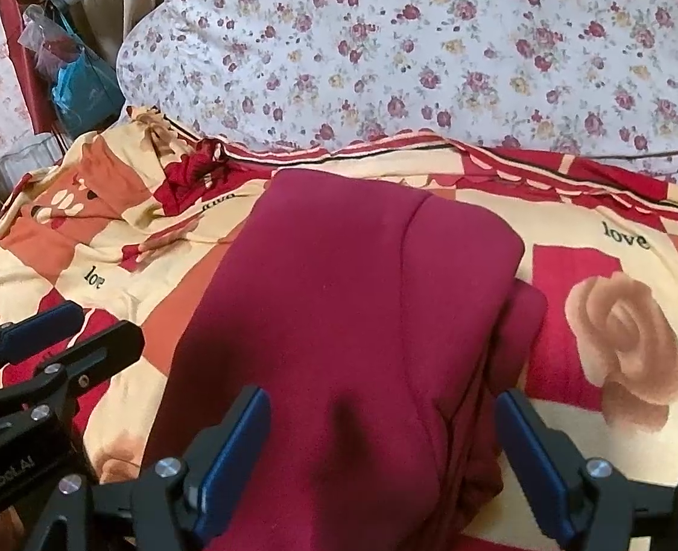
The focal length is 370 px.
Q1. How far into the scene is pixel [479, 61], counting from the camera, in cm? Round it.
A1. Estimated at 39 cm.

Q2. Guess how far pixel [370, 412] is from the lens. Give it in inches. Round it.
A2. Its depth is about 6 in.

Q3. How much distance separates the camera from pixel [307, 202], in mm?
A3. The camera is 245 mm from pixel [307, 202].

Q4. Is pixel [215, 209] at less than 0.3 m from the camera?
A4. no

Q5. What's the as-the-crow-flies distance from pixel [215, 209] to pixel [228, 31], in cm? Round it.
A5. Approximately 38 cm.

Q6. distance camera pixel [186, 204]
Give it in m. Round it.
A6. 0.55 m from the camera.

